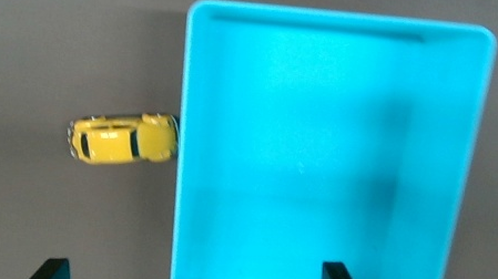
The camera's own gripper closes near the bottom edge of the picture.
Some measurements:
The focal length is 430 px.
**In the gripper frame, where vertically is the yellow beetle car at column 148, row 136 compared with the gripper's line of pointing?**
0.4 in up

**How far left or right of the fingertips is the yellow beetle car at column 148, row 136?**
2.6 in left

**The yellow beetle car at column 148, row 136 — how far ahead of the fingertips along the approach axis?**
about 10.3 in

